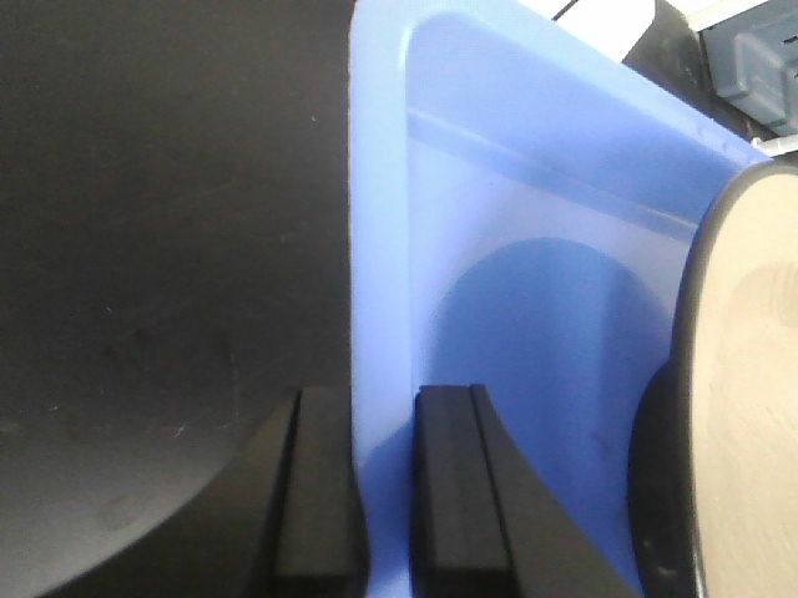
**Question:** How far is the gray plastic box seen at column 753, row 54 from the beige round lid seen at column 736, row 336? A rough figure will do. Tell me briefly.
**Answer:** 84 cm

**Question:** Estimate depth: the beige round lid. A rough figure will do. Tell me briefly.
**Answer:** Looks like 20 cm.

